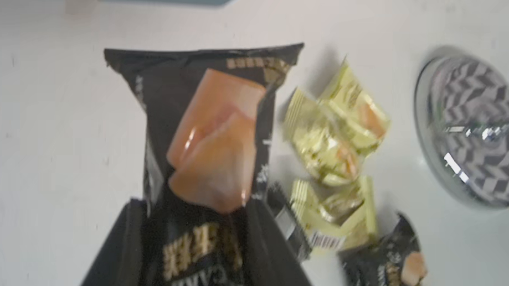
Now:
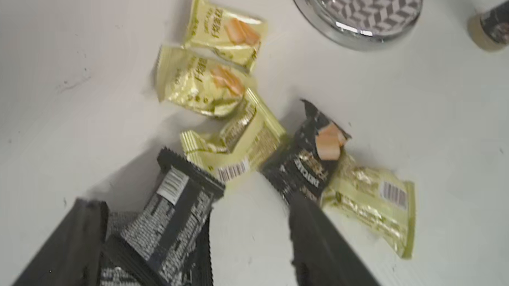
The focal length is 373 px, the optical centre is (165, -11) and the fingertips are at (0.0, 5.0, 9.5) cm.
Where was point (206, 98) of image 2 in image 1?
[321, 160]
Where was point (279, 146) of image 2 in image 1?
[365, 243]
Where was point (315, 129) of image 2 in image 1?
[408, 250]
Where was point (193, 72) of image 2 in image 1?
[324, 131]
